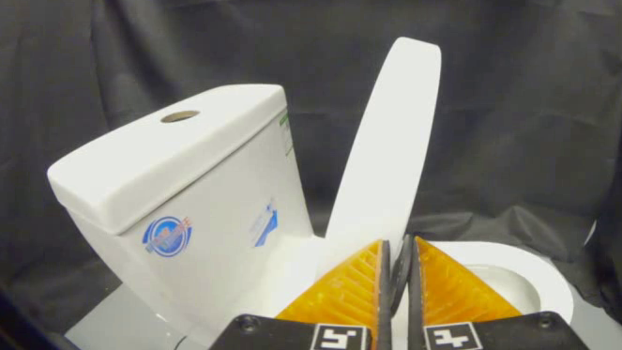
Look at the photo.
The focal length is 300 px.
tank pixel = (184, 194)
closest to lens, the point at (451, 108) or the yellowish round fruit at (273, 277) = No yellowish round fruit in this image.
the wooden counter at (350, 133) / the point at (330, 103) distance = Not in the image.
